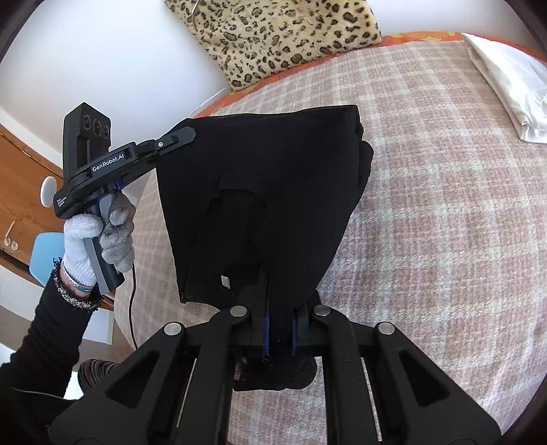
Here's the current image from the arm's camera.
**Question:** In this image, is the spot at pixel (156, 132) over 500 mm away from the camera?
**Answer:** yes

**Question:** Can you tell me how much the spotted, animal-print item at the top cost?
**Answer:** I can't tell its price from the photo.

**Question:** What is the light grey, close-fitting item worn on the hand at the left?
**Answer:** A glove

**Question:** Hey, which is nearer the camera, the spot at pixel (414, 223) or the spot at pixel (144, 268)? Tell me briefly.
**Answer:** The spot at pixel (414, 223), it seems.

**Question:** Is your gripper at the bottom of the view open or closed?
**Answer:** My gripper looks closed, with its fingers brought together on the dark fabric.

